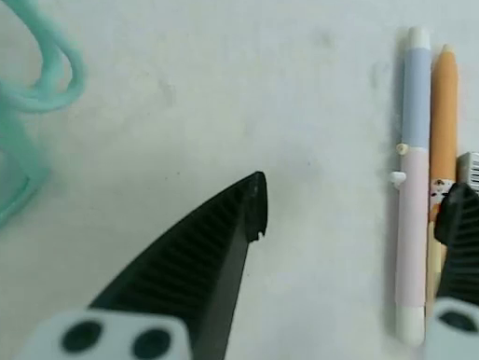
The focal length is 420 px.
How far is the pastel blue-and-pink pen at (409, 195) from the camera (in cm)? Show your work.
True span ≈ 14.8 cm
Opposite edges: (406, 343), (413, 29)
Span in pixels = sqrt((413 - 406)^2 + (343 - 29)^2) = 314 px
Distance from the camera = focal length * true span / span in pixels = 420 * 14.8 / 314 = 19.8 cm
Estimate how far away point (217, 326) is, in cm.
9.7
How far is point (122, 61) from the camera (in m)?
0.214
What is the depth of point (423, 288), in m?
0.175
